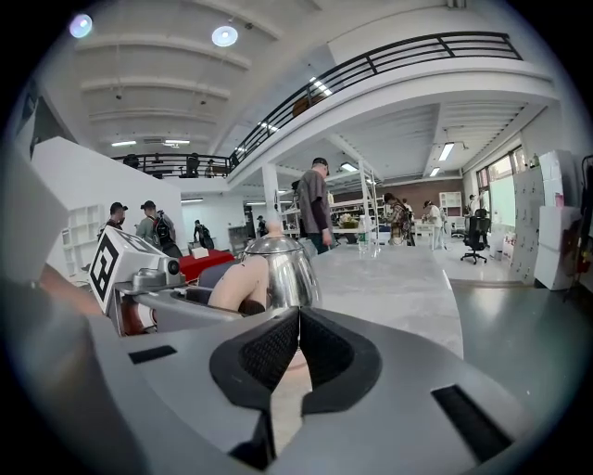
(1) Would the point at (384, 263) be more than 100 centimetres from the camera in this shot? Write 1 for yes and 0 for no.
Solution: 0
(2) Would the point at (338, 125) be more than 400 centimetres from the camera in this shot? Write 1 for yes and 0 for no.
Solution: 0
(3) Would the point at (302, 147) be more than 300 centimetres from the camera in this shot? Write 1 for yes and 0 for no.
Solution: 0
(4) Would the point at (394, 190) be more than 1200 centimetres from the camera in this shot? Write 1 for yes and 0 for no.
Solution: 0
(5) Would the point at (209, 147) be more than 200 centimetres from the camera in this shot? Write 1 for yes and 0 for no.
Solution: 1
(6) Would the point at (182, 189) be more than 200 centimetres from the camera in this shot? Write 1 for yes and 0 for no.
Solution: 1
